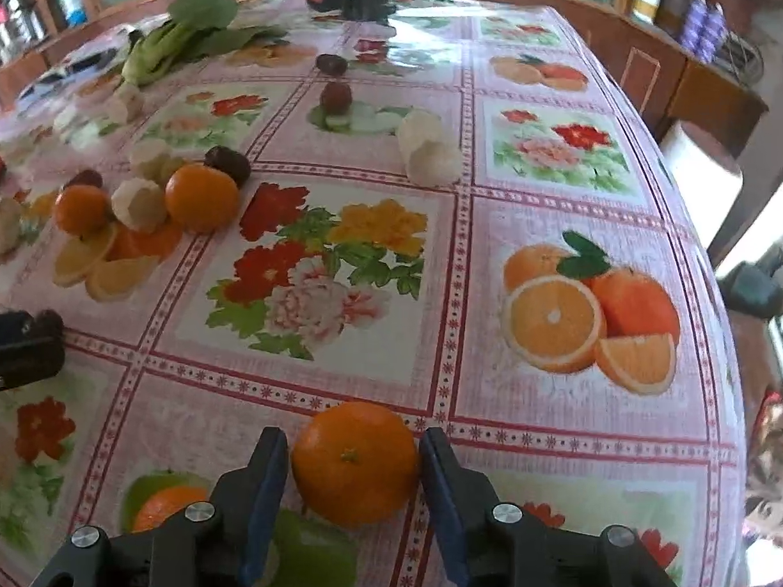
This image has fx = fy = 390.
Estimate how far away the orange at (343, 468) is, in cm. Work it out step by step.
Real size ≈ 3.4 cm
Opposite edges: (297, 487), (413, 441)
Size in pixels = √((413 − 297)² + (487 − 441)²) = 125 px
Distance from the camera = focal length × real size / size in pixels = 390 × 3.4 / 125 = 10.6 cm
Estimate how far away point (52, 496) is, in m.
0.121
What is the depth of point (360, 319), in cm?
15.4
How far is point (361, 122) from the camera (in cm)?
22.4
